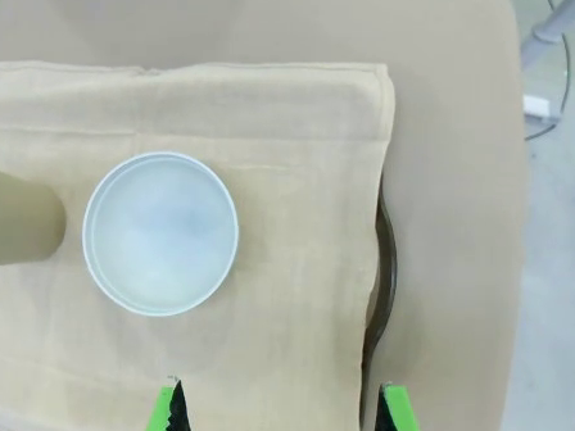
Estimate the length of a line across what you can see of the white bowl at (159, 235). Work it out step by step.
True size ≈ 12.5 cm
Edge pixels: (160, 153), (160, 316)
Size in pixels = 316 − 153 = 163 px
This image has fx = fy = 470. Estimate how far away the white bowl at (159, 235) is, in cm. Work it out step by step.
Depth = focal length × true size / size in pixels = 470 × 12.5 / 163 = 36.0 cm
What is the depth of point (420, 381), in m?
0.348
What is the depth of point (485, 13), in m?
0.318
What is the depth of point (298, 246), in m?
0.361
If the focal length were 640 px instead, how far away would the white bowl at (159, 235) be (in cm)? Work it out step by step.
Depth = focal length × true size / size in pixels = 640 × 12.5 / 163 = 49.1 cm
